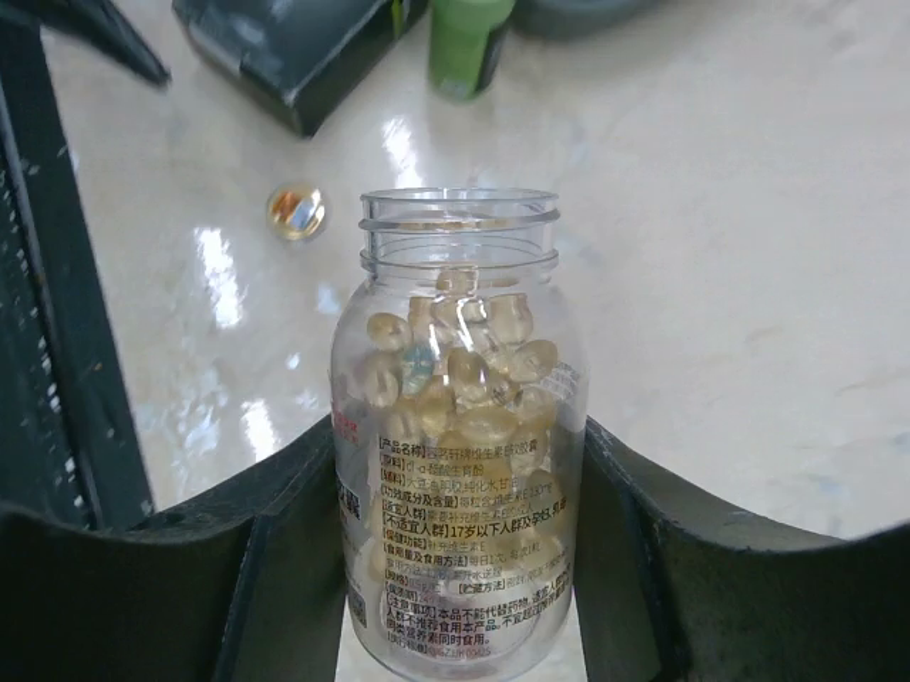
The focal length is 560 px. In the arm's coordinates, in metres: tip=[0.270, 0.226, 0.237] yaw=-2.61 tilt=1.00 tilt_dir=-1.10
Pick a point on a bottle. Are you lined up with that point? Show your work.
Bottle: at (459, 370)
Spot straight below the gripper: (460, 416)
Error right in the image ≈ -0.005 m
Error up in the image ≈ 0.008 m
Image right, in the arm's axes = (cos(yaw), sin(yaw)) = (cos(-2.61), sin(-2.61)) = (-0.862, -0.507)
Image up, in the arm's axes = (-sin(yaw), cos(yaw)) = (0.507, -0.862)
Move = error right × image right + error up × image up = -0.005 × (-0.862, -0.507) + 0.008 × (0.507, -0.862) = (0.008, -0.004) m
Target = tip + move = (0.270, 0.226) + (0.008, -0.004) = (0.278, 0.222) m
Length of the move = √(0.008² + (-0.004)²) = 0.009 m
Lined up (within 0.02 m)? 0.009 < 0.02, so yes
